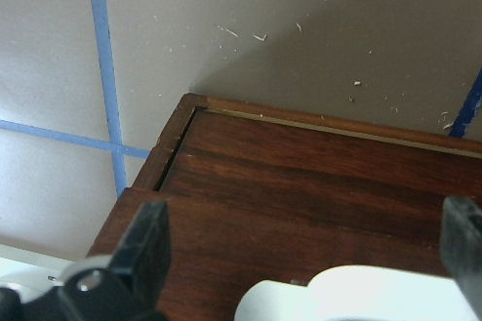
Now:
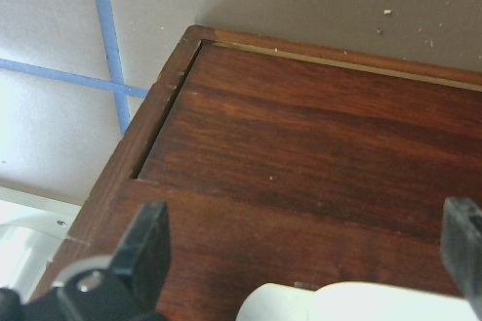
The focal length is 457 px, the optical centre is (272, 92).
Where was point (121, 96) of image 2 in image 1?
[118, 155]
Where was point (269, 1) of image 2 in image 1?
[255, 73]
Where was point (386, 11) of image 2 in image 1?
[356, 82]
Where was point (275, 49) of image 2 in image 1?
[261, 114]
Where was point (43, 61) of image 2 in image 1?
[47, 124]
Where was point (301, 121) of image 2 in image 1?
[283, 180]
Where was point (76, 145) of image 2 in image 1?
[72, 201]
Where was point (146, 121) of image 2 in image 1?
[147, 182]
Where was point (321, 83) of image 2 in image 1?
[301, 145]
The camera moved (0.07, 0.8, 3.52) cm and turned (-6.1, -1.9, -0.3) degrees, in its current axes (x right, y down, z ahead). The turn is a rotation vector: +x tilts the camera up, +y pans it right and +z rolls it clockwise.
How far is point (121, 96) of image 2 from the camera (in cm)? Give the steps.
Match in image 1: (118, 155)
Lens distortion: small
Corrected for the turn = (118, 155) rotated by (6.1, 1.9, 0.3) degrees = (136, 105)
Shift in x = 136 - 121 = 15 px
Pixels from centre = 136 - 272 = -136 px
Depth = (focal length · move right - pixels from centre · move ahead) / shift = (457 · 0.07 - (-136) · 3.52) / 15 = (31.99 - (-478.72)) / 15 = 510.71 / 15 = 34.0 cm
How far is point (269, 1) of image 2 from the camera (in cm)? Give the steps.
Match in image 1: (255, 73)
Lens distortion: small
Corrected for the turn = (255, 73) rotated by (6.1, 1.9, 0.3) degrees = (270, 24)
Shift in y = 24 - 1 = 23 px
Pixels from centre = 24 - 92 = -68 px
Depth = (focal length · move down - pixels from centre · move ahead) / shift = (457 · 0.8 - (-68) · 3.52) / 23 = (365.6 - (-239.36)) / 23 = 604.96 / 23 = 26.3 cm
